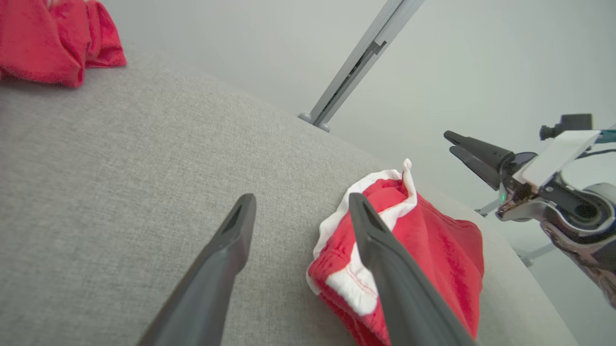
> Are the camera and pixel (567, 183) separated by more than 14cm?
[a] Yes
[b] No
a
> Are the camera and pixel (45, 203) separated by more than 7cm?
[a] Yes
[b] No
a
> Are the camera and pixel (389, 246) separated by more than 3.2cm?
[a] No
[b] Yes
b
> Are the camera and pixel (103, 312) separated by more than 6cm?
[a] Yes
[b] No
a
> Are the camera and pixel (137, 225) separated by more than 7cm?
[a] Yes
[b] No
a
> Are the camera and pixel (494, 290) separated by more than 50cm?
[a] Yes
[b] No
b
